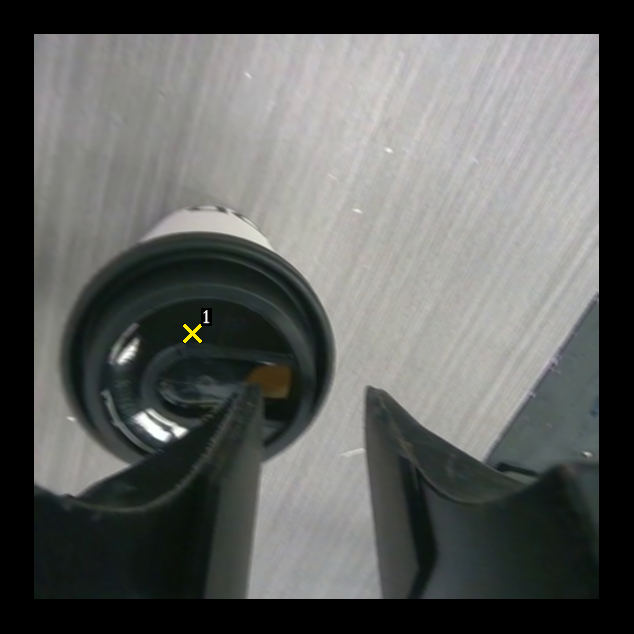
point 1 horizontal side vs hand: left
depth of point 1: 15.6 cm
